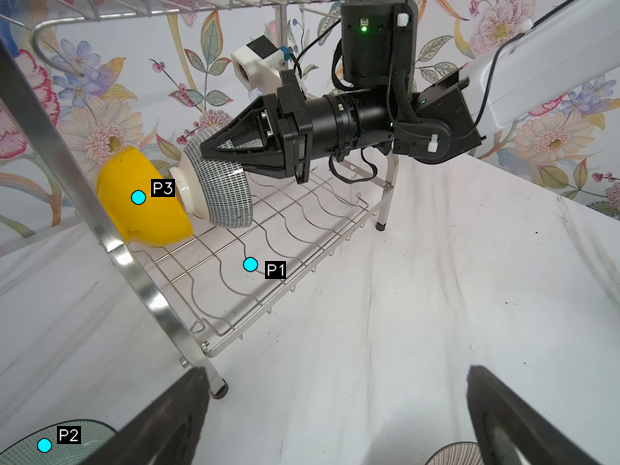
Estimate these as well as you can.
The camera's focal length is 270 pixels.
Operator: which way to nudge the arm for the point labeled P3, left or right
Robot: left
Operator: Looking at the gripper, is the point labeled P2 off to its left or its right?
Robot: left
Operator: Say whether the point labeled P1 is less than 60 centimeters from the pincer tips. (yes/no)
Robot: yes
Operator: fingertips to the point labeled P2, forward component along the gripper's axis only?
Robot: 5.0 centimeters
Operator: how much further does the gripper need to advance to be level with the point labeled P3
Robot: 18.7 centimeters
